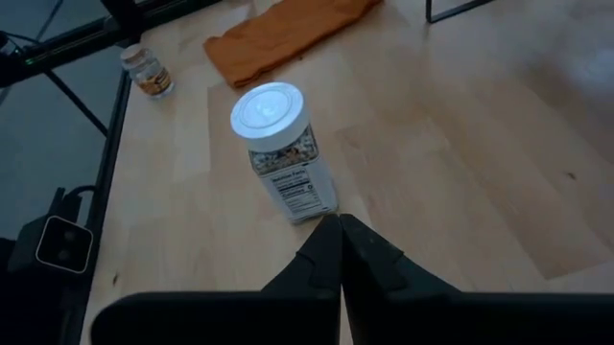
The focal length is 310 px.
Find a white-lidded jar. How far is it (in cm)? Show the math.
Pixel: (270, 118)
Edges: (251, 164), (315, 141)
Size in pixels = √((315 - 251)² + (164 - 141)²) = 68 px
Physical size ≈ 4.2 cm
Depth = focal length × physical size / size in pixels = 310 × 4.2 / 68 = 19.1 cm
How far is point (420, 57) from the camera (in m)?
0.33
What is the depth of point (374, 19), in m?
0.39
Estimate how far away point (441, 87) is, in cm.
30.0
